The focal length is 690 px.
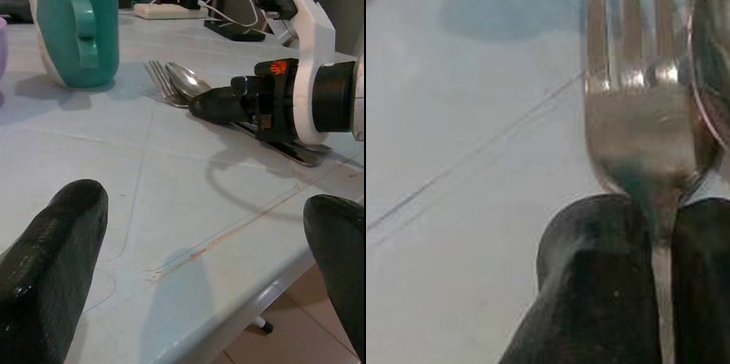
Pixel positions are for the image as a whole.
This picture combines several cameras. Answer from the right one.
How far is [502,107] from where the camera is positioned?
132mm

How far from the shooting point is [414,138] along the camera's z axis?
0.133 meters

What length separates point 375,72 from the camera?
0.488 ft

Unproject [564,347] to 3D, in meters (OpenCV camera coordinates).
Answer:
(0.002, 0.016, 0.066)

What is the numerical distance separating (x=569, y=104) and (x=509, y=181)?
20 millimetres

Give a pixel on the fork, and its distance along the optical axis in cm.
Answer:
(639, 75), 13.1 cm

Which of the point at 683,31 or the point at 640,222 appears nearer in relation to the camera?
the point at 640,222

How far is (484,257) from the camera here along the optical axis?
0.113 metres

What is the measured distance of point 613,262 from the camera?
7.9cm

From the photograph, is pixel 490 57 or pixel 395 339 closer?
pixel 395 339

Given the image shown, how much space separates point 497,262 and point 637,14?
6.2cm

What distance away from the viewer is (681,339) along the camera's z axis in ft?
0.274

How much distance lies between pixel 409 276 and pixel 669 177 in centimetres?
4.6

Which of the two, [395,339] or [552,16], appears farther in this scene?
[552,16]

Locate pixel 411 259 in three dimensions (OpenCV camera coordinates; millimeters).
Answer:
(-23, 13, 117)

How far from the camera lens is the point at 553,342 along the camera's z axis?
0.067 meters

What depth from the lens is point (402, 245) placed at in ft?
0.392

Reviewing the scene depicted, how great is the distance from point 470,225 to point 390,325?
0.068 ft
